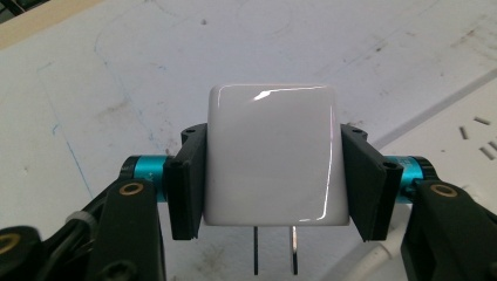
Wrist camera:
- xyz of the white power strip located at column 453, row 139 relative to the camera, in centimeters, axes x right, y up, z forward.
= (11.1, 0.0, 13.7)
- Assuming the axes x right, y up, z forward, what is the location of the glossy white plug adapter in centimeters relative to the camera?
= (0.8, -1.3, 7.4)
